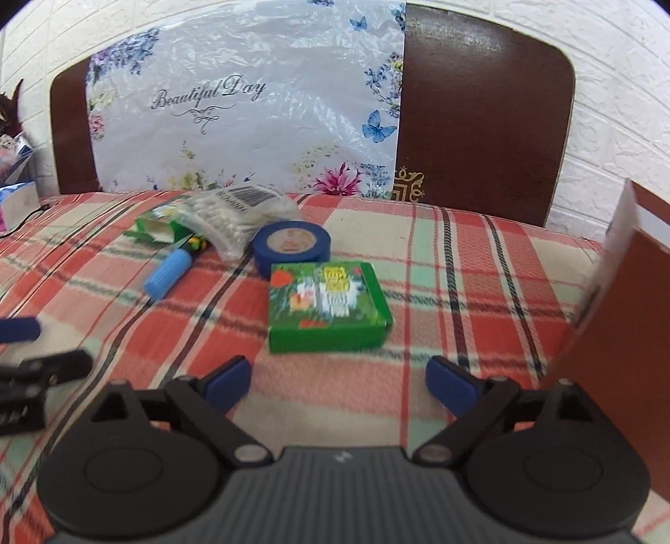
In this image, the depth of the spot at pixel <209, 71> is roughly 27.5 centimetres.
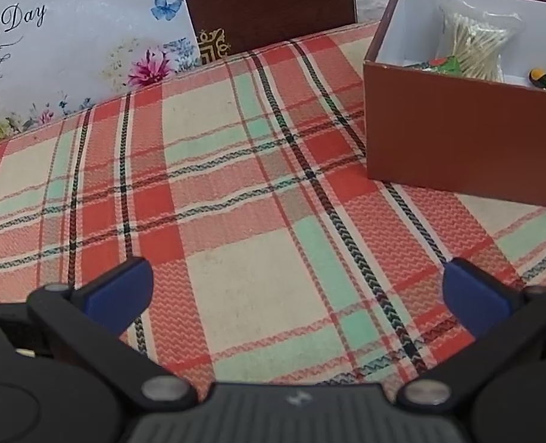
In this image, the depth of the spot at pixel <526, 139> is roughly 24.3 centimetres.
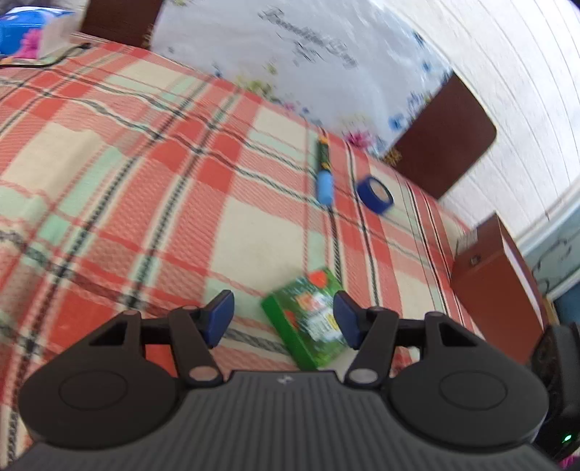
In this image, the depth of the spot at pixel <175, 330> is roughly 8.1 centimetres.
